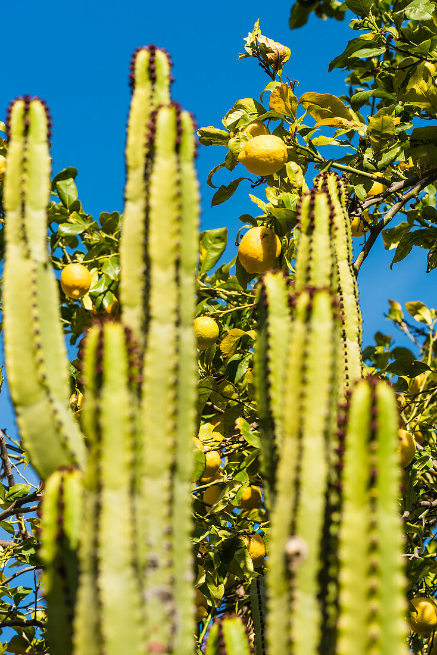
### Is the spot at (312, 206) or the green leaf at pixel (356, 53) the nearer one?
the spot at (312, 206)

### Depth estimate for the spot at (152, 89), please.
114.1 cm

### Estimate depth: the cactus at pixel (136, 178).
110.0 cm

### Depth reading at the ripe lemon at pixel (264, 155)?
150.4 cm

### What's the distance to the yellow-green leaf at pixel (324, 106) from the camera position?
157.7 cm

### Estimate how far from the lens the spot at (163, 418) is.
100.1 cm

